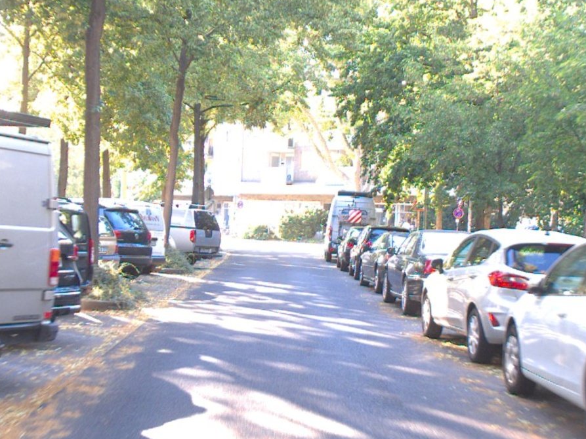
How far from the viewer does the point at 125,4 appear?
27.6 meters

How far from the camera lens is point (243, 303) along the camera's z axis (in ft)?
61.1

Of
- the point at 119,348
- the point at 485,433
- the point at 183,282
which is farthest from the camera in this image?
the point at 183,282

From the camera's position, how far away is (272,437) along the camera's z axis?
24.0ft

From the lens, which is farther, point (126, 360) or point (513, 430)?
point (126, 360)

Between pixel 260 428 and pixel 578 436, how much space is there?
2321 millimetres

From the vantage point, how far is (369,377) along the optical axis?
1017 centimetres

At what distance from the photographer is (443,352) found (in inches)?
492

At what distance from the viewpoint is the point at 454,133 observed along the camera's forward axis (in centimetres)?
2996

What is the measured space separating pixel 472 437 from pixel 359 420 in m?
0.92

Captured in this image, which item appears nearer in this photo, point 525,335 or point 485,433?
point 485,433

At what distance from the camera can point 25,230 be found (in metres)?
9.16

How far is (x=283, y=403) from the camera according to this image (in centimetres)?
869

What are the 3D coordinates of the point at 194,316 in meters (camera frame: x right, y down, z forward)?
(-1.50, 1.40, 16.11)

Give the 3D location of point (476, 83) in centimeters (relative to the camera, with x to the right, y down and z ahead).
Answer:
(533, -376, 3078)

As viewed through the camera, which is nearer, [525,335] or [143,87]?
[525,335]

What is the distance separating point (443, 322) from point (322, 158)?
5934 cm

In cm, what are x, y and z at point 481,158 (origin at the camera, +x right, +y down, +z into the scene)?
(510, -158, 2864)

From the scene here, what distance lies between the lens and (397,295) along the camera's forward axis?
20571mm

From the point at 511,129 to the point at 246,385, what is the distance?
20590 millimetres

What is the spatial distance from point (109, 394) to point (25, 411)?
101 cm

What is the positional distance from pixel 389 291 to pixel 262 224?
58.5 meters

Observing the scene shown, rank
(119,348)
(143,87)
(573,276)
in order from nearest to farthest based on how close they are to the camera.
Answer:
(573,276) → (119,348) → (143,87)
